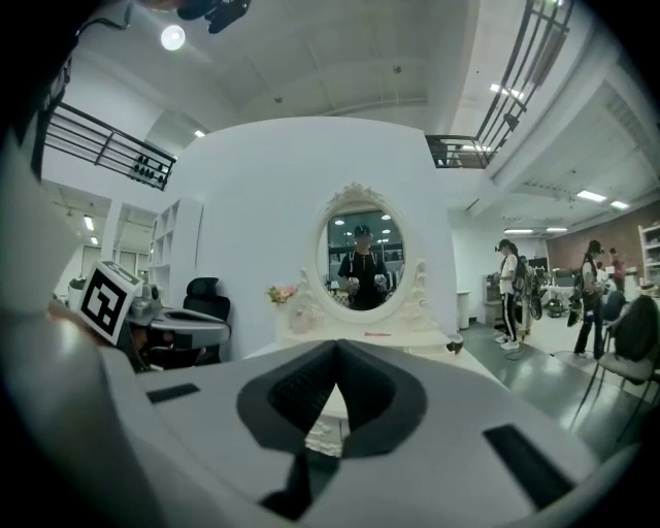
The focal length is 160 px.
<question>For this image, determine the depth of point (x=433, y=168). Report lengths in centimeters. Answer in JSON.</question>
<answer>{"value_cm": 70.5}</answer>
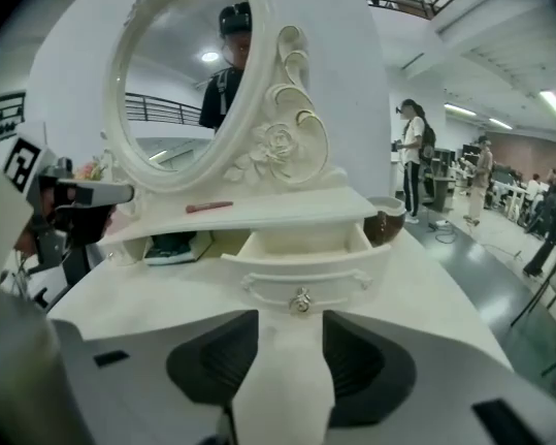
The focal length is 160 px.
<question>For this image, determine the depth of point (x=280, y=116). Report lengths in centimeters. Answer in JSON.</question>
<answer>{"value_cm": 26.0}</answer>
